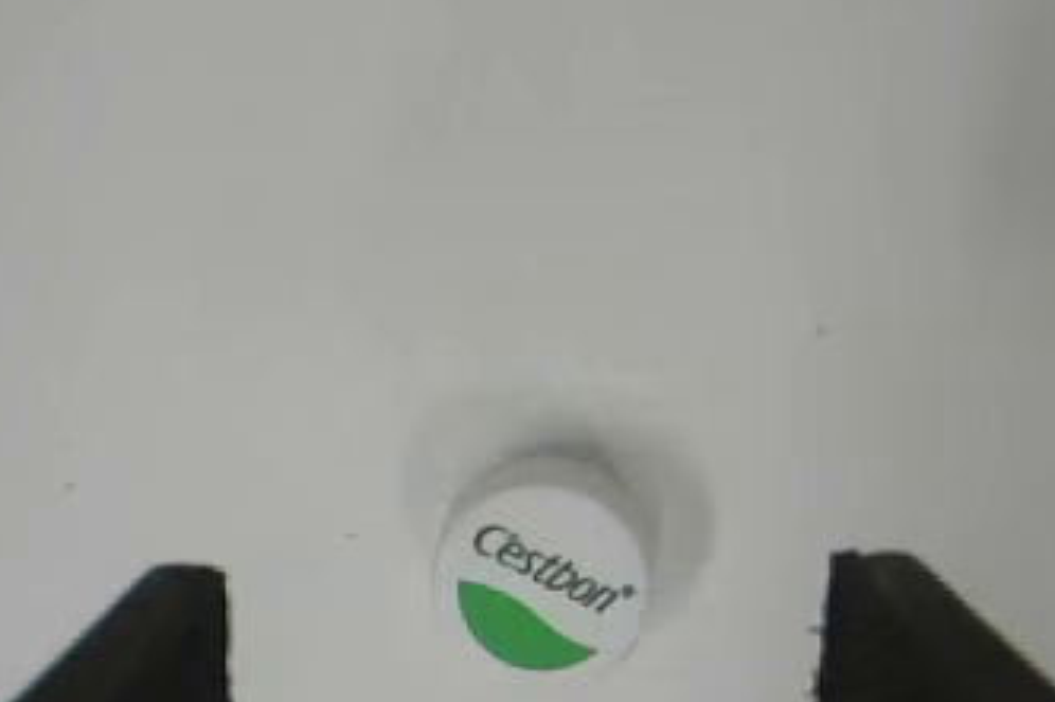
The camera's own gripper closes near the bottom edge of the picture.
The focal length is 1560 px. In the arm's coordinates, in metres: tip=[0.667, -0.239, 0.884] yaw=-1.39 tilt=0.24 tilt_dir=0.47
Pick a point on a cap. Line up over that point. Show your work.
Cap: at (544, 573)
Where the gripper would land: (554, 484)
Offset right in the image ≈ -0.001 m
Offset up in the image ≈ -0.010 m
Image right, in the arm's axes = (cos(yaw), sin(yaw)) = (cos(-1.39), sin(-1.39)) = (0.180, -0.984)
Image up, in the arm's axes = (-sin(yaw), cos(yaw)) = (0.984, 0.180)
Move = offset right × image right + offset up × image up = -0.001 × (0.180, -0.984) + (-0.010) × (0.984, 0.180) = (-0.010, -0.001) m
New position = tip + move = (0.667, -0.239) + (-0.010, -0.001) = (0.657, -0.240) m
Distance to move = √((-0.010)² + (-0.001)²) = 0.010 m
Lined up already (within 0.02 m)? 0.010 < 0.02, so yes
